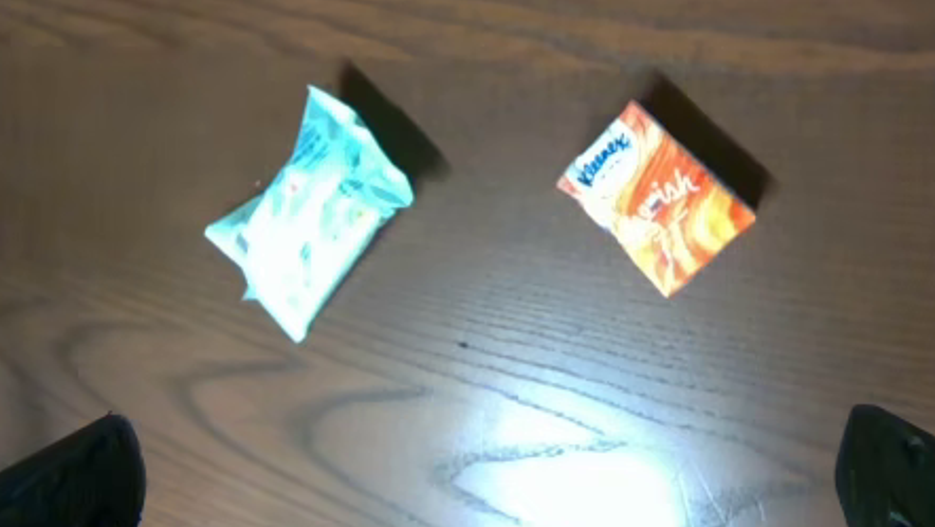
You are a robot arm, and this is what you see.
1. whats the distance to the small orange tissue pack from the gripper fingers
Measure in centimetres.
21.7
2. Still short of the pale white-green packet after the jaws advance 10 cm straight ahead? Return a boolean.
true
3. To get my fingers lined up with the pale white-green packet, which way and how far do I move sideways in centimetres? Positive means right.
-10.0
